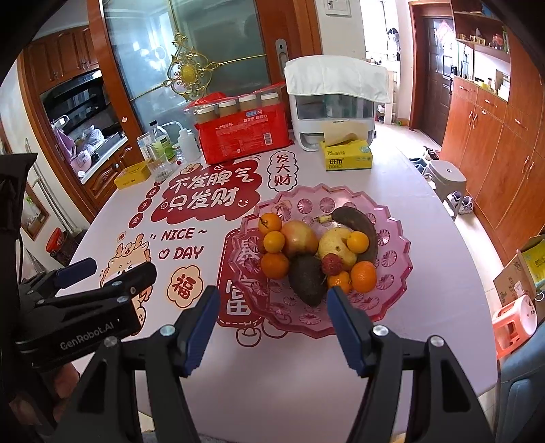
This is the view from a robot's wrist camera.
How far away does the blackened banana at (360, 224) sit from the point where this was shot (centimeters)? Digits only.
32.1
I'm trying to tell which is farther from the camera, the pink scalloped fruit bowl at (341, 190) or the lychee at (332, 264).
pink scalloped fruit bowl
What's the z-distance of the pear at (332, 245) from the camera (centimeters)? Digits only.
29.9
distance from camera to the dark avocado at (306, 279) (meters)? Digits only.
0.281
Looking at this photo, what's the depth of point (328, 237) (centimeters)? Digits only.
31.3
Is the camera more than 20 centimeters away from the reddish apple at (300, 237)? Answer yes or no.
Yes
